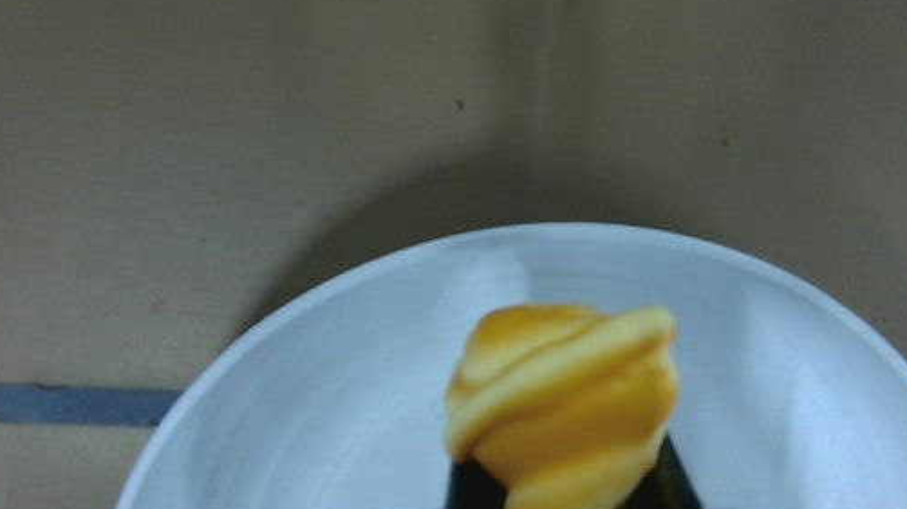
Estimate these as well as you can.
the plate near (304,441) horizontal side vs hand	Left.
